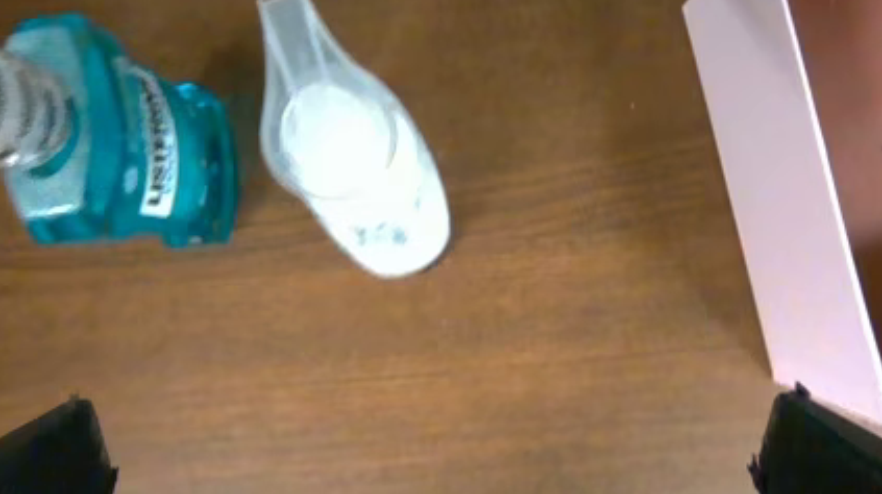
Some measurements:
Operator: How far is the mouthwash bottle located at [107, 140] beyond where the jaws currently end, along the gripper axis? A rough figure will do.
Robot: Roughly 13 cm
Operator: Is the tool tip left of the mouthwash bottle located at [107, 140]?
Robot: No
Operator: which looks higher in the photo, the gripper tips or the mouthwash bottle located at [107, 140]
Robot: The mouthwash bottle located at [107, 140]
